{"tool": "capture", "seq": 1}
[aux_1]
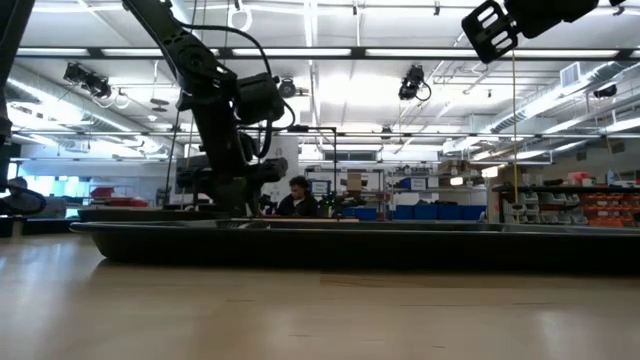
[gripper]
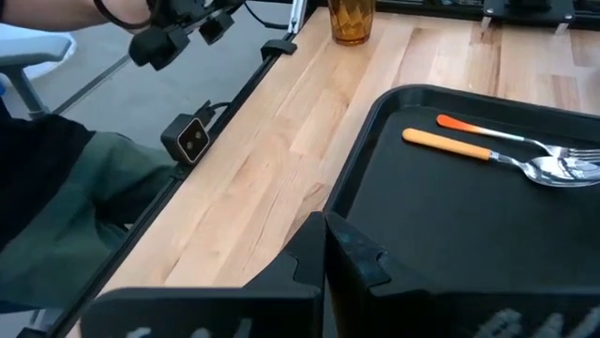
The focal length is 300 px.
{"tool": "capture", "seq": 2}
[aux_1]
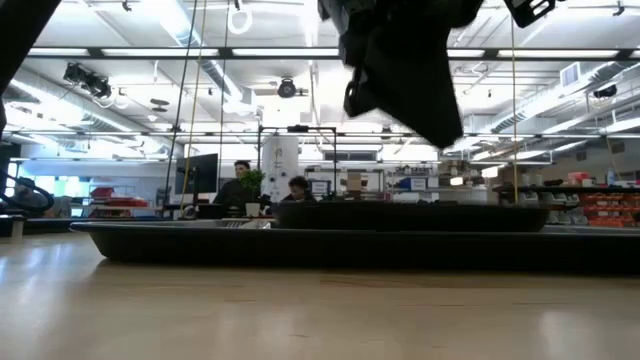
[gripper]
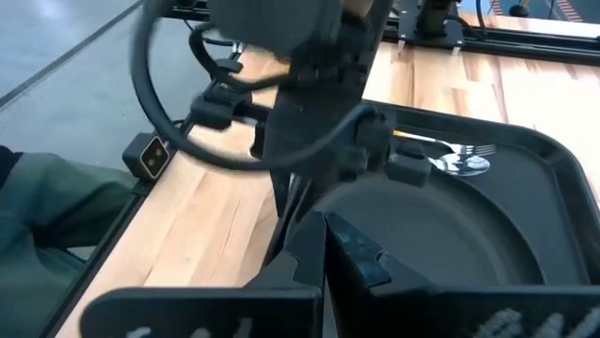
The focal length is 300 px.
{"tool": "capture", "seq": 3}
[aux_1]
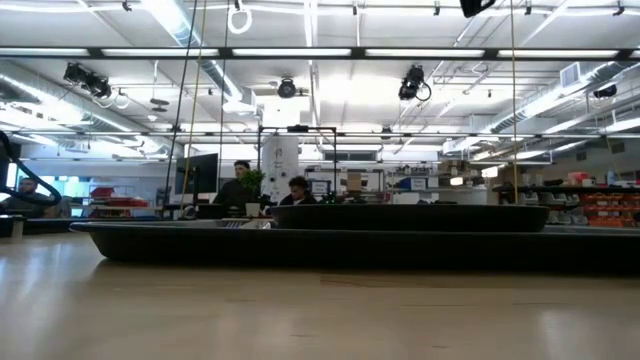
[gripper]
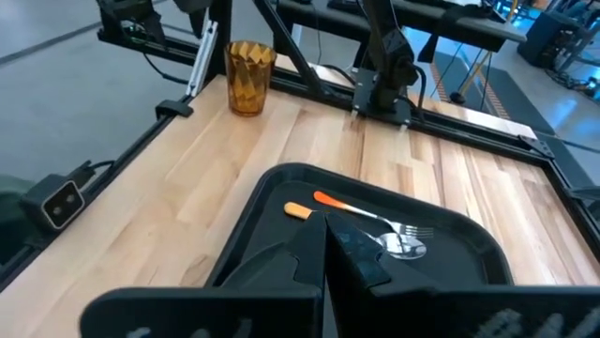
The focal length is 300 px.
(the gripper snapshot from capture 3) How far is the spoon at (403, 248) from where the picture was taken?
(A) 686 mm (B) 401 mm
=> (B)
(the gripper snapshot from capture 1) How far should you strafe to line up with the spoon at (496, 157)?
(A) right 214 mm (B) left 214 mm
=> (A)
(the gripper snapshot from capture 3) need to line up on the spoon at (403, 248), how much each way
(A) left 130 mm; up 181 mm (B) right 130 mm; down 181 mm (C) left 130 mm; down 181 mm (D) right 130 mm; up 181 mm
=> (B)
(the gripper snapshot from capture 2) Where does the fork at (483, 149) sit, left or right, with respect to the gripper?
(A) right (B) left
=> (A)
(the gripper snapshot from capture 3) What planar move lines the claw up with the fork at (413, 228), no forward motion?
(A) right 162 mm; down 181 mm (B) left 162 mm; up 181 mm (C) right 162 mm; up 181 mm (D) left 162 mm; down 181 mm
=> (A)
